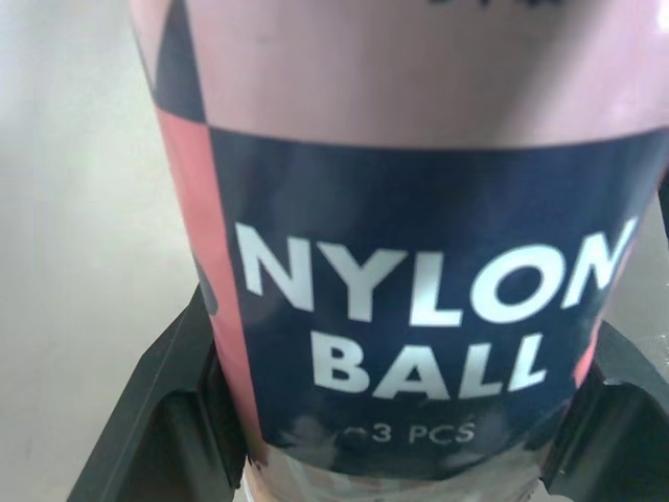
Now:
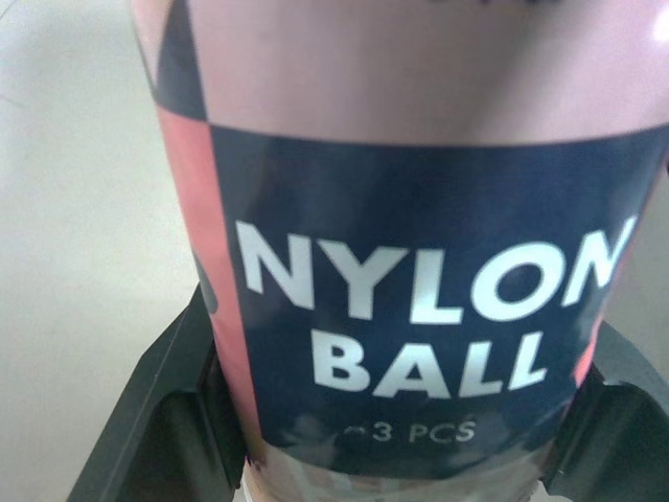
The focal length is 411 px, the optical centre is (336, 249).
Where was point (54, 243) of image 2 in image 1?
out of view
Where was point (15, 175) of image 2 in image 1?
out of view
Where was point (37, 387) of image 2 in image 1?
out of view
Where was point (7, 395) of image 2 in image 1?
out of view
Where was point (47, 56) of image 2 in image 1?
out of view
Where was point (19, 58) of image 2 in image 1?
out of view
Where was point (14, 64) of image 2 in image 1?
out of view
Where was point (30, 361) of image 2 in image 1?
out of view
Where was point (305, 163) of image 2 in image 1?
moved
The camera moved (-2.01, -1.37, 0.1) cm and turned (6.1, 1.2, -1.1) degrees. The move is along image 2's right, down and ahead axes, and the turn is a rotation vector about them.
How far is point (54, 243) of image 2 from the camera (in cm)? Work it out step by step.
Match in image 1: out of view, so can't triangulate
Depth ≈ 12.2 cm
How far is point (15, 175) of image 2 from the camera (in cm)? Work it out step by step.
Match in image 1: out of view, so can't triangulate
Depth ≈ 12.9 cm
